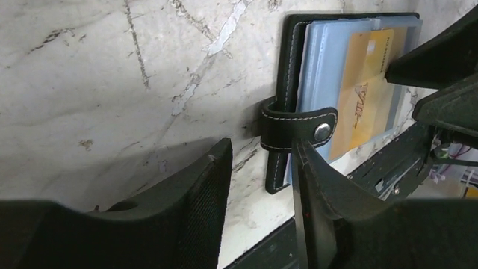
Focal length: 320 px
Gripper pointing at the gold card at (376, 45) with under 2 in of offset from its axis? No
Is the gripper lined up with the black card holder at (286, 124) to within 1 in? Yes
After a 2 in push forward along its pointing axis, is the end effector still shy of the gold card? Yes
